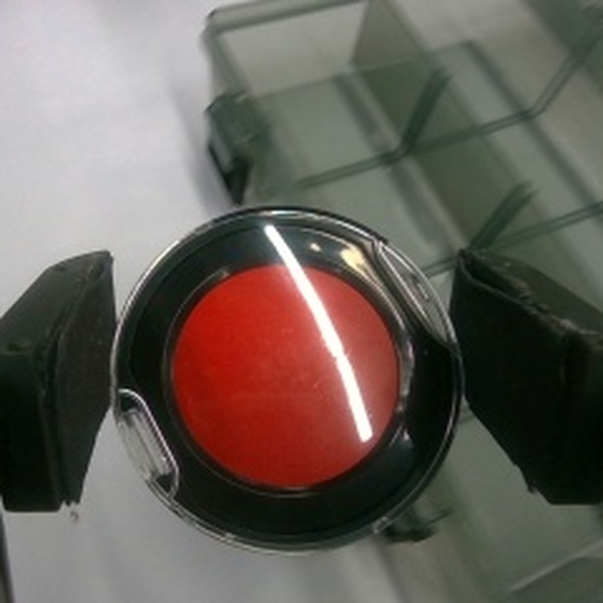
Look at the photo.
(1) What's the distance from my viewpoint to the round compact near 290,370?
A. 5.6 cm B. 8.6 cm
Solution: B
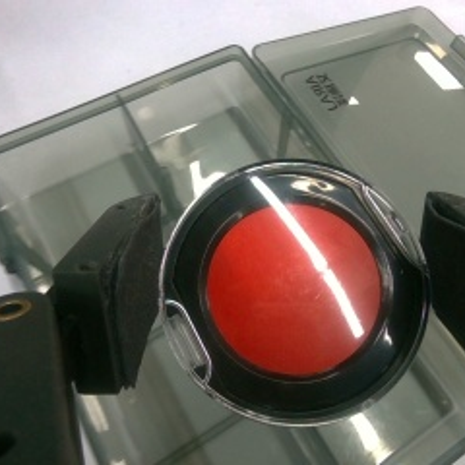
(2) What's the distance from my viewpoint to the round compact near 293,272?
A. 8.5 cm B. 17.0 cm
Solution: A
